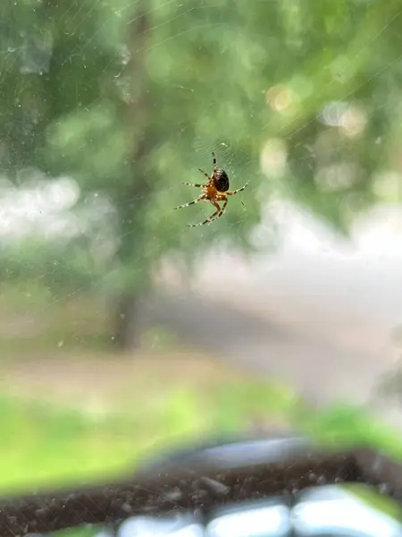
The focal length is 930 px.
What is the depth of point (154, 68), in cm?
31.1
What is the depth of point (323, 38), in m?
0.329
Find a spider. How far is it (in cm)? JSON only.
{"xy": [213, 192], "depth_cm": 31.8}
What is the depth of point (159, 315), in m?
0.356
